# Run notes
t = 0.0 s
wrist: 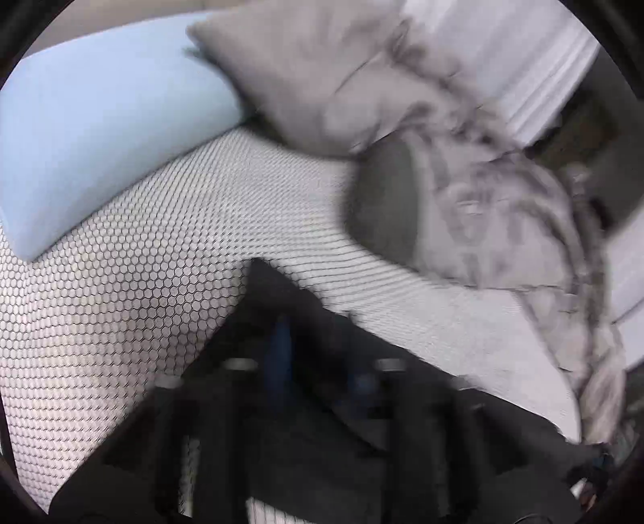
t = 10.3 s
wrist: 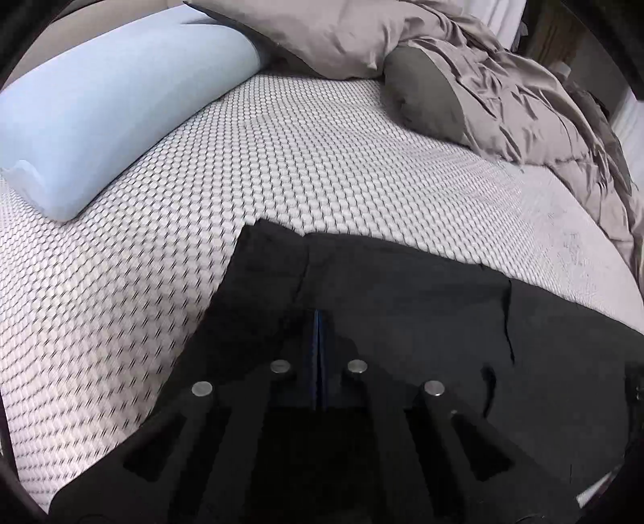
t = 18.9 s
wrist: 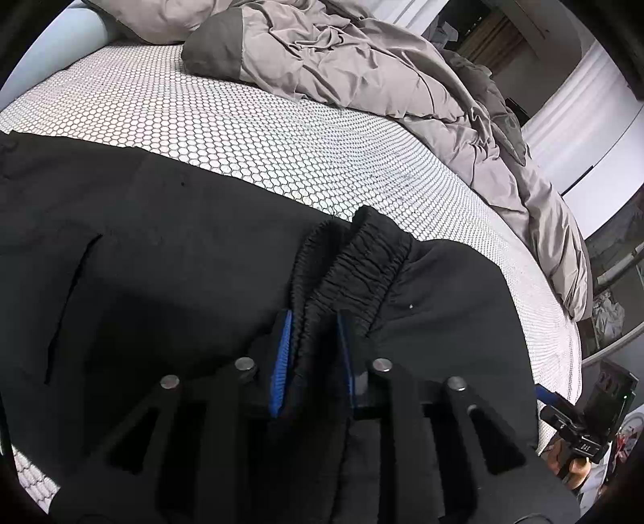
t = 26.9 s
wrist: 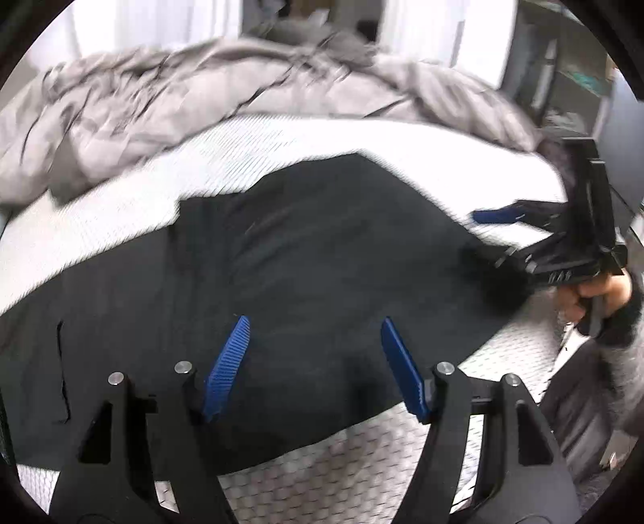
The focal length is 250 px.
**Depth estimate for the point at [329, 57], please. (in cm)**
60.4 centimetres

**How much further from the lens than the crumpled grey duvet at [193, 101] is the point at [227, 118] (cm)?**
7.1 centimetres

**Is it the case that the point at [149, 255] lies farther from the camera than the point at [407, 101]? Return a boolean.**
false

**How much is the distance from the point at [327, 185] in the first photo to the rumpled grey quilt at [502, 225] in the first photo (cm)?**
37.1 centimetres

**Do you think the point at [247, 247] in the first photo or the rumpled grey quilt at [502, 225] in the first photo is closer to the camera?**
the point at [247, 247] in the first photo

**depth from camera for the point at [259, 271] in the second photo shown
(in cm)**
16.0 centimetres

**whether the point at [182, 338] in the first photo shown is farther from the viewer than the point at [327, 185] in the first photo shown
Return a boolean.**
false

